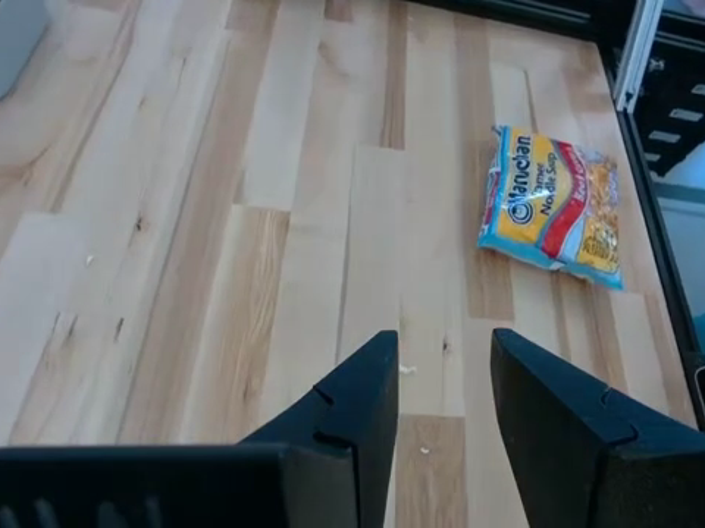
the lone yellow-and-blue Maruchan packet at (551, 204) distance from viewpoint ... 36.1 cm
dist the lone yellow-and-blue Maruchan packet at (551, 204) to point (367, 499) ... 34.2 cm
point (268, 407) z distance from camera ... 30.5 cm
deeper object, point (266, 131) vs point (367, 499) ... Point (266, 131)
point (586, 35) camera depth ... 53.9 cm
